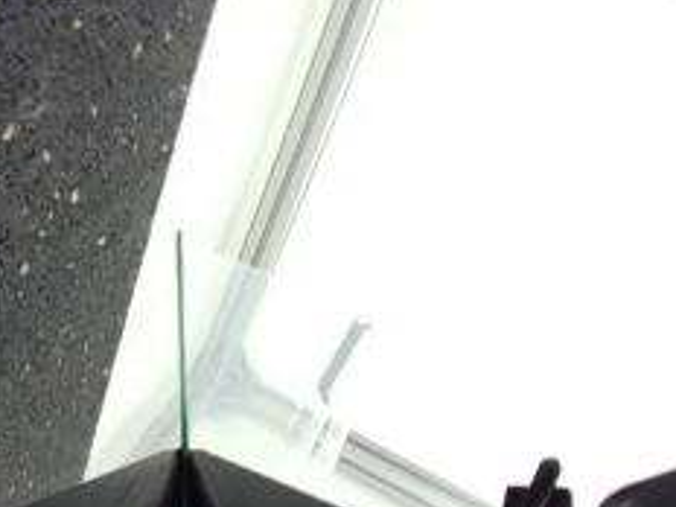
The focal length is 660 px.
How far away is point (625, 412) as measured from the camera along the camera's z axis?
782 millimetres

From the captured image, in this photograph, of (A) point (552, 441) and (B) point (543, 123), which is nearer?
(B) point (543, 123)

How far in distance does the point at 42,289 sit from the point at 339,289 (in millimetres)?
568

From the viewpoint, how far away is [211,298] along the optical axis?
61.4 cm

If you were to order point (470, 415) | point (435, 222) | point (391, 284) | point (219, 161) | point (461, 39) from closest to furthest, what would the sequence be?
point (219, 161), point (461, 39), point (435, 222), point (391, 284), point (470, 415)

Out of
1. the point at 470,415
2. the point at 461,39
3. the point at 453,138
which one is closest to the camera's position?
the point at 461,39

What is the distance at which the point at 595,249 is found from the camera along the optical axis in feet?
2.319

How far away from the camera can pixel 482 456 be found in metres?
0.869

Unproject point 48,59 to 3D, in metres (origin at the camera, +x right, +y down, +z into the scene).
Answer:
(-0.088, -0.062, 0.186)

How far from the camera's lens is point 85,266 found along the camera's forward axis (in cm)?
29.5

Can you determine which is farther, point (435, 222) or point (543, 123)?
point (435, 222)

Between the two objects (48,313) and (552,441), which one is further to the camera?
(552,441)

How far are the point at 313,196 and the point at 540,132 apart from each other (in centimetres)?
27.0

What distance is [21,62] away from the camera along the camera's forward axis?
0.172 meters

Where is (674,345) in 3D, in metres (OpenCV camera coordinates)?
(0.415, 0.102, 0.728)

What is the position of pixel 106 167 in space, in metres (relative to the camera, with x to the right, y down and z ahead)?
(-0.097, -0.037, 0.267)

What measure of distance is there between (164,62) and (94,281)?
4.57 inches

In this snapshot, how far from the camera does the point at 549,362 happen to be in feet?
2.565

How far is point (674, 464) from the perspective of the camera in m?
0.797

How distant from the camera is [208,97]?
40.0 centimetres

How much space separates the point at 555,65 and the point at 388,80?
17.6cm

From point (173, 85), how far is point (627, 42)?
50.1 centimetres

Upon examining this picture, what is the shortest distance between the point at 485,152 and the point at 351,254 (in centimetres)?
20.3
